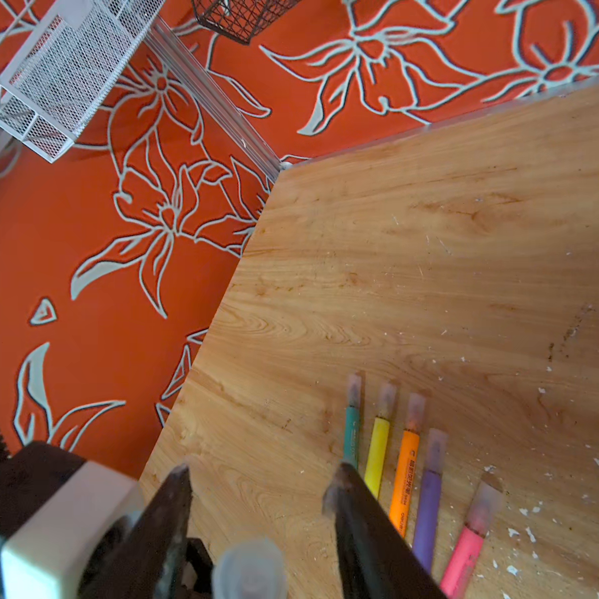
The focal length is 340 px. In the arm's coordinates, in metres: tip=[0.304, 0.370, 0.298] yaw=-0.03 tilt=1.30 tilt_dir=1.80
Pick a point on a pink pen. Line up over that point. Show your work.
Pink pen: at (487, 502)
Spot straight below the gripper: (512, 557)
Gap right in the picture ≈ 0.000 m
Gap up in the picture ≈ 0.033 m
Picture right, in the arm's axes = (cos(yaw), sin(yaw)) = (cos(-0.03), sin(-0.03)) = (1.000, -0.030)
Picture up, in the arm's axes = (-sin(yaw), cos(yaw)) = (0.030, 1.000)
Move = gap right × picture right + gap up × picture up = 0.000 × (1.000, -0.030) + 0.033 × (0.030, 1.000) = (0.001, 0.033) m
New position = tip + move = (0.304, 0.370) + (0.001, 0.033) = (0.305, 0.403) m
Distance to move = √(0.001² + 0.033²) = 0.033 m
Lined up to begin with (within 0.02 m)? 0.033 ≥ 0.02, so no
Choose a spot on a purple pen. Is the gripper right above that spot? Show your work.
Purple pen: at (428, 512)
Spot straight below the gripper: (512, 557)
Gap right in the picture ≈ -0.048 m
Gap up in the picture ≈ 0.032 m
Picture right, in the arm's axes = (cos(yaw), sin(yaw)) = (cos(-0.03), sin(-0.03)) = (1.000, -0.030)
Picture up, in the arm's axes = (-sin(yaw), cos(yaw)) = (0.030, 1.000)
Move = gap right × picture right + gap up × picture up = -0.048 × (1.000, -0.030) + 0.032 × (0.030, 1.000) = (-0.047, 0.033) m
New position = tip + move = (0.304, 0.370) + (-0.047, 0.033) = (0.257, 0.403) m
Distance to move = √((-0.047)² + 0.033²) = 0.057 m
Lined up (within 0.02 m)? 0.057 ≥ 0.02, so no
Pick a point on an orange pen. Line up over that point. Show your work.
Orange pen: at (418, 402)
Spot straight below the gripper: (512, 557)
Gap right in the picture ≈ -0.028 m
Gap up in the picture ≈ 0.118 m
Picture right, in the arm's axes = (cos(yaw), sin(yaw)) = (cos(-0.03), sin(-0.03)) = (1.000, -0.030)
Picture up, in the arm's axes = (-sin(yaw), cos(yaw)) = (0.030, 1.000)
Move = gap right × picture right + gap up × picture up = -0.028 × (1.000, -0.030) + 0.118 × (0.030, 1.000) = (-0.024, 0.119) m
New position = tip + move = (0.304, 0.370) + (-0.024, 0.119) = (0.280, 0.489) m
Distance to move = √((-0.024)² + 0.119²) = 0.121 m
Lined up to begin with (within 0.02 m)? 0.121 ≥ 0.02, so no
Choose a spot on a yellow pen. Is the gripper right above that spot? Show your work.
Yellow pen: at (388, 394)
Spot straight below the gripper: (512, 557)
Gap right in the picture ≈ -0.055 m
Gap up in the picture ≈ 0.134 m
Picture right, in the arm's axes = (cos(yaw), sin(yaw)) = (cos(-0.03), sin(-0.03)) = (1.000, -0.030)
Picture up, in the arm's axes = (-sin(yaw), cos(yaw)) = (0.030, 1.000)
Move = gap right × picture right + gap up × picture up = -0.055 × (1.000, -0.030) + 0.134 × (0.030, 1.000) = (-0.051, 0.136) m
New position = tip + move = (0.304, 0.370) + (-0.051, 0.136) = (0.253, 0.506) m
Distance to move = √((-0.051)² + 0.136²) = 0.145 m
Lined up (within 0.02 m)? 0.145 ≥ 0.02, so no
